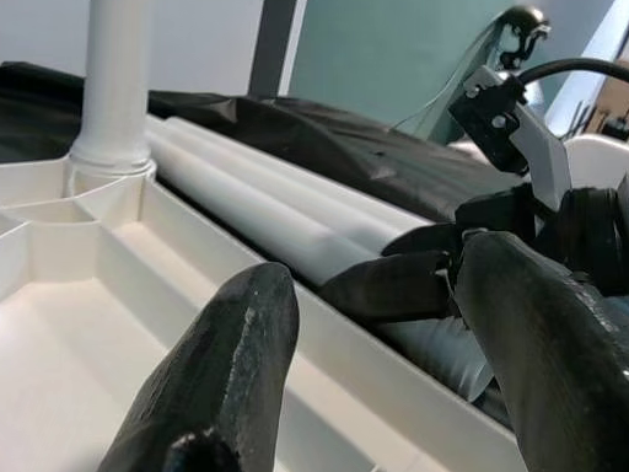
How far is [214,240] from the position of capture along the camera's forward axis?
28.6 centimetres

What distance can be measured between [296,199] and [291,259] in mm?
51

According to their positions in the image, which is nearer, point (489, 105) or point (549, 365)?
point (549, 365)

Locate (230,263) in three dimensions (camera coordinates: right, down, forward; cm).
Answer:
(-4.6, 1.5, 27.7)

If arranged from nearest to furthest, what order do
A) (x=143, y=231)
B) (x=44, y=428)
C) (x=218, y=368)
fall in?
(x=218, y=368)
(x=44, y=428)
(x=143, y=231)

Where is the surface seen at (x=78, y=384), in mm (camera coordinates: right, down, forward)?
(-89, 55, 191)

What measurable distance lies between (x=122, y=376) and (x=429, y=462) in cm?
12.6

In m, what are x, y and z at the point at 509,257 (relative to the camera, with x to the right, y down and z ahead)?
(0.033, 0.004, 0.085)

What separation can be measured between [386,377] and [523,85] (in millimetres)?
152

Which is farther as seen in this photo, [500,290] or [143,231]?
[143,231]

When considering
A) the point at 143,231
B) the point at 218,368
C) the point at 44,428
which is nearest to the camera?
the point at 218,368

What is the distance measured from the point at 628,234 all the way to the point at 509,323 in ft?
0.511

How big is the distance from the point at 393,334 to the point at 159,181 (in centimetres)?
23.1

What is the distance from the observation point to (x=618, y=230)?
0.200m

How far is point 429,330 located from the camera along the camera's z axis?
0.227m

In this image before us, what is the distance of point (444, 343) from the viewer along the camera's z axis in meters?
0.223

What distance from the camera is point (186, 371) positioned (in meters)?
0.065

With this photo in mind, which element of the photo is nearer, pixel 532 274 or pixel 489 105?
pixel 532 274

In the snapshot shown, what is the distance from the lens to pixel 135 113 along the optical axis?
12.55 inches

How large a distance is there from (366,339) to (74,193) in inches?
8.45

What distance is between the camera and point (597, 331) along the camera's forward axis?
0.207 ft

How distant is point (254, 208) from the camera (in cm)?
32.7

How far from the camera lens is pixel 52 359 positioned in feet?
0.663
